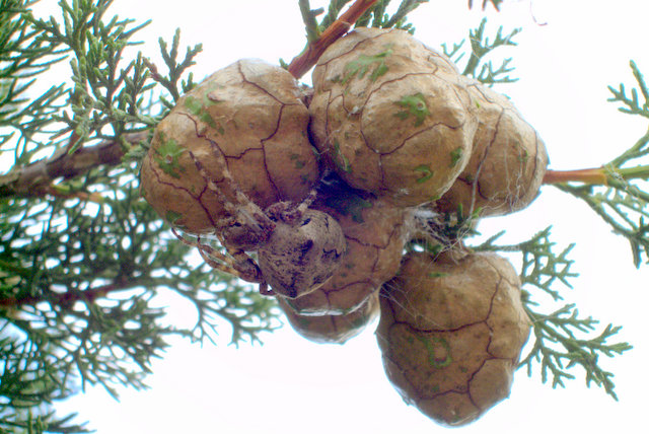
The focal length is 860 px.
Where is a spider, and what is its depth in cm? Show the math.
Position in the image: (273, 240)
Edge pixels: (190, 155), (336, 267)
Apparent span = sqrt((336 - 190)**2 + (267 - 155)**2) = 184 px
True span ~ 3.0 cm
Depth = focal length * true span / apparent span = 860 * 3.0 / 184 = 14.0 cm
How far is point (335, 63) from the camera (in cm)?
14.6
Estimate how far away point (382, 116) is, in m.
0.14
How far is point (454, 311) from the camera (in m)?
0.16
